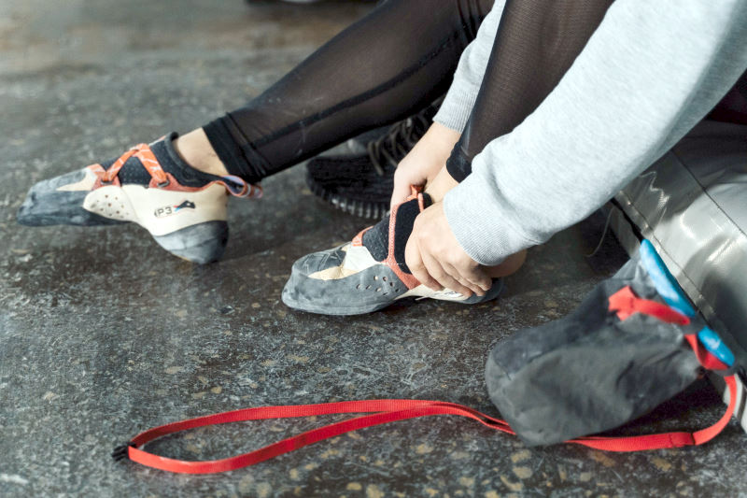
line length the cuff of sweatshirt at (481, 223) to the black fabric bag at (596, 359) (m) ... 0.159
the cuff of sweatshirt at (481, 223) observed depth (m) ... 0.998
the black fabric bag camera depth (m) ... 0.959
